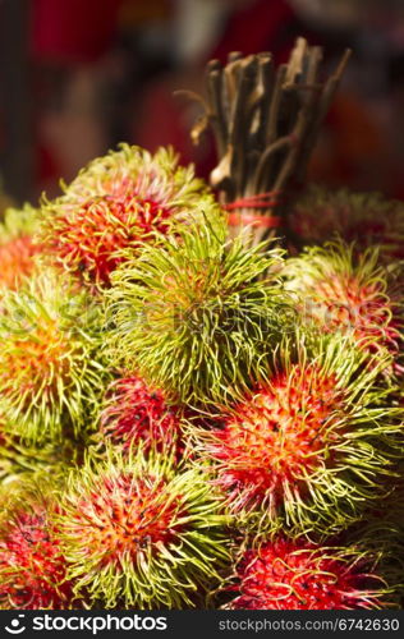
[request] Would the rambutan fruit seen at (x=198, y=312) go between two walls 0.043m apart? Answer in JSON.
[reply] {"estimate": false}
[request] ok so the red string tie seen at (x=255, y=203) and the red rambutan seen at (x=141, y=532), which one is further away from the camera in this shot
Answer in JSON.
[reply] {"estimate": "red string tie"}
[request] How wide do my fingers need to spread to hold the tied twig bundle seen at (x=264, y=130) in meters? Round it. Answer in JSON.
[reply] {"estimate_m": 0.05}
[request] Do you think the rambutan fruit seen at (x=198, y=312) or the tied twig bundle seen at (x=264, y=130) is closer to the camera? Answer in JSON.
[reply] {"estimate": "rambutan fruit"}
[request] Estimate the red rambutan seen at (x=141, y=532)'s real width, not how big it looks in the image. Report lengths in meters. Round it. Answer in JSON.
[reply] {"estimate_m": 0.05}
